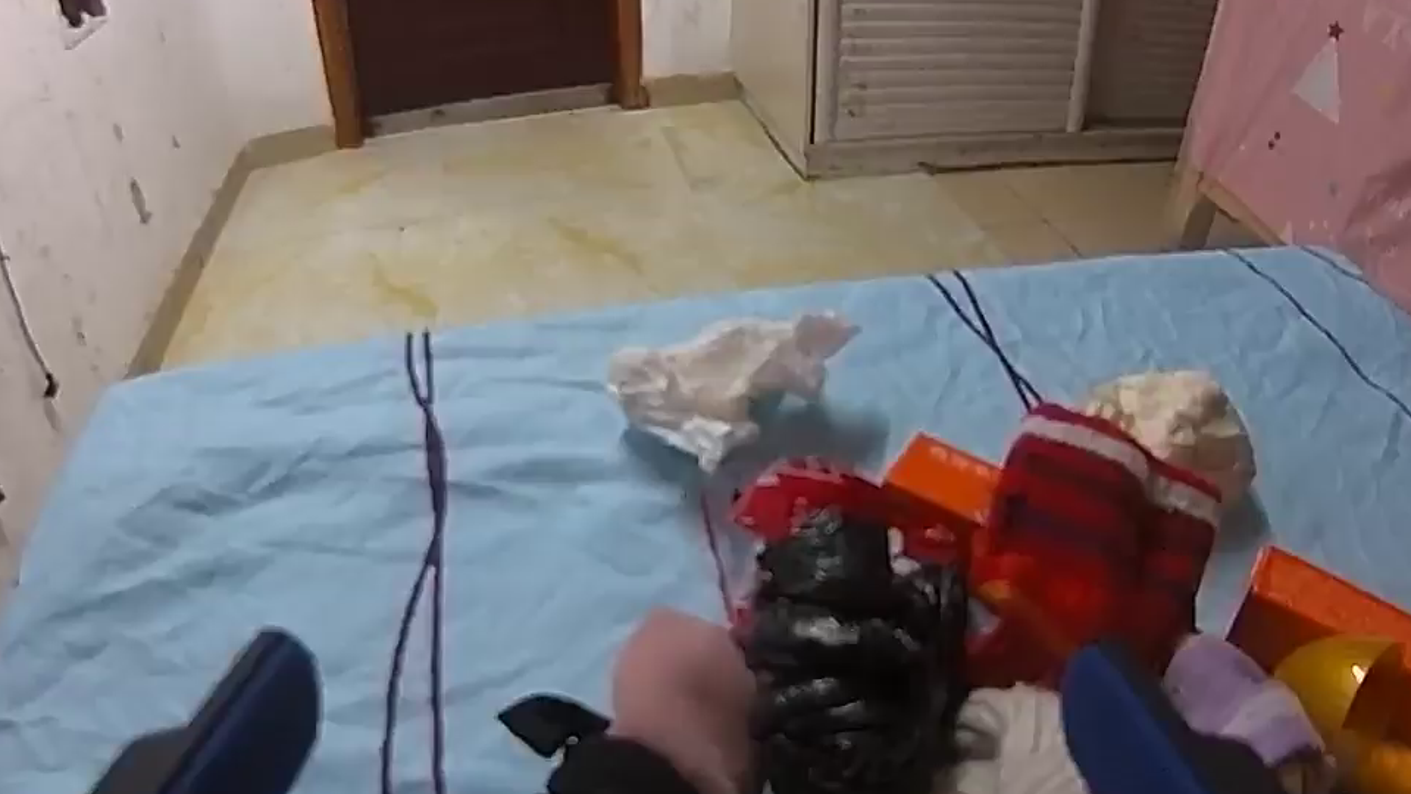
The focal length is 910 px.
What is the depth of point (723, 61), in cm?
254.5
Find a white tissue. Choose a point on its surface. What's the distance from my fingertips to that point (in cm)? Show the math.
Where the fingertips would meet: pixel (687, 638), depth ≈ 13.1 cm
White tissue: pixel (687, 393), depth ≈ 26.4 cm
Ahead = object depth - fingertip depth = 26.4 - 13.1 = 13.3 cm
Right of the fingertips ≈ 0.0 cm
Down from the fingertips ≈ -3.7 cm
Distance = √(ahead² + right² + down²) = √(13.3² + 0.0² + (-3.7)²) = 13.8 cm
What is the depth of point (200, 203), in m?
1.949
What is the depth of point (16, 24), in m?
1.062
